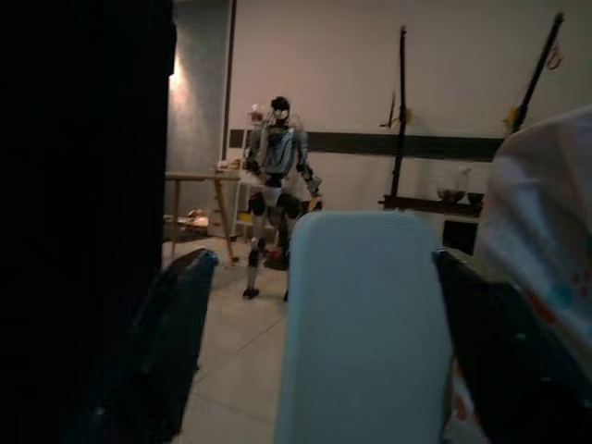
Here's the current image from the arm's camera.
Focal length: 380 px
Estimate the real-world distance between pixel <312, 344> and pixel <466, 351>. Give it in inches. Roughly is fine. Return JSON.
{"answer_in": 8}
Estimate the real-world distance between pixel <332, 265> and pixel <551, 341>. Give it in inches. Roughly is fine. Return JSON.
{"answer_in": 9}
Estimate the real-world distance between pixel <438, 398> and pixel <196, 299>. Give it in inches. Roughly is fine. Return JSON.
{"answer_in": 14}
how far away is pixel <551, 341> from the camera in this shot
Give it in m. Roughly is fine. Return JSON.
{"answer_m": 0.07}
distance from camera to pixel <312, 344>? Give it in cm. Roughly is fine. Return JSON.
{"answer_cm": 27}
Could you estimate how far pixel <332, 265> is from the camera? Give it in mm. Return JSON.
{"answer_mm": 292}
